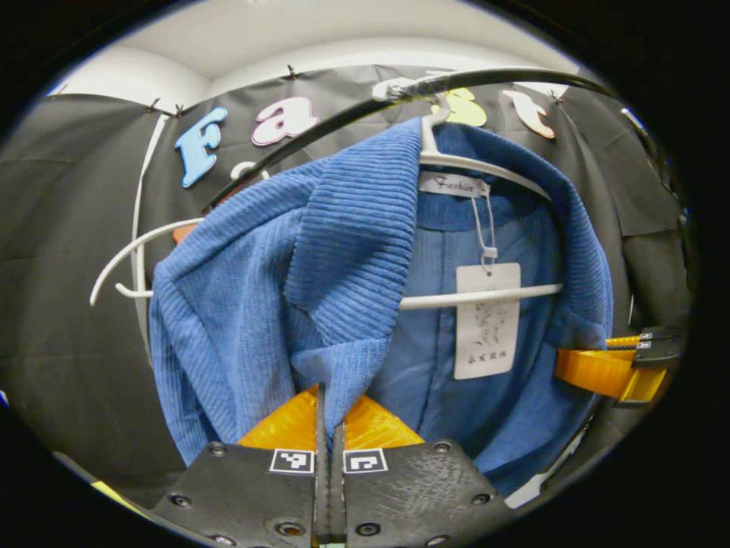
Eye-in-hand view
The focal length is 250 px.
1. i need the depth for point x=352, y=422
approximately 8.9 cm
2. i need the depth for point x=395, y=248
approximately 9.9 cm
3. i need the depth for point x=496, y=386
approximately 14.5 cm
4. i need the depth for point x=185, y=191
approximately 55.9 cm
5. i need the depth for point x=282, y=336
approximately 11.1 cm
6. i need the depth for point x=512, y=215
approximately 14.5 cm
